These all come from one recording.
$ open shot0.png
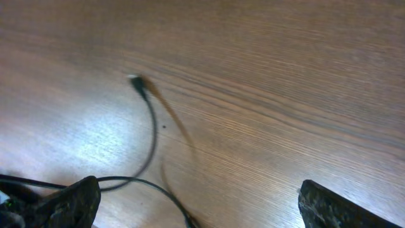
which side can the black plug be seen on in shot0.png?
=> Left.
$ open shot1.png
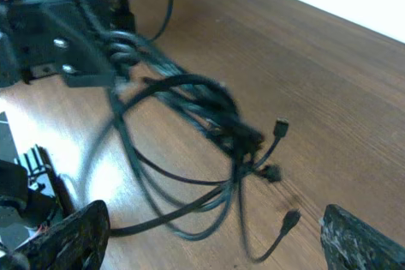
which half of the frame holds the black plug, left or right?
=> Right.
